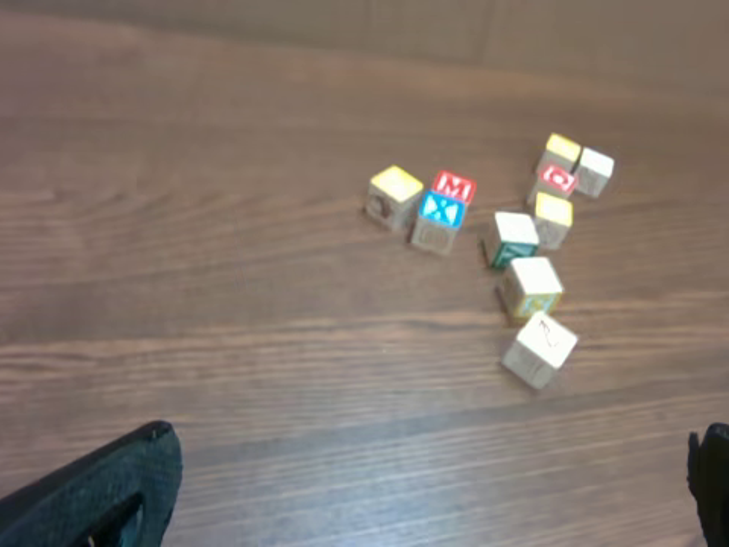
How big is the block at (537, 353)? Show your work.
Physical size ≈ 4.1 cm
Edge pixels: (521, 377), (558, 324)
Apparent size = √((558 - 521)² + (377 - 324)²) = 65 px
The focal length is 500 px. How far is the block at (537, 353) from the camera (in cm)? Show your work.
Distance = focal length · physical size / apparent size = 500 · 4.1 / 65 = 31.5 cm
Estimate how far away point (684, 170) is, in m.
0.551
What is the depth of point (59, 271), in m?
0.284
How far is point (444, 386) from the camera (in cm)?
29.7
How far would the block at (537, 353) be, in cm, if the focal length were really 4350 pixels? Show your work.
Distance = focal length · physical size / apparent size = 4350 · 4.1 / 65 = 274.4 cm
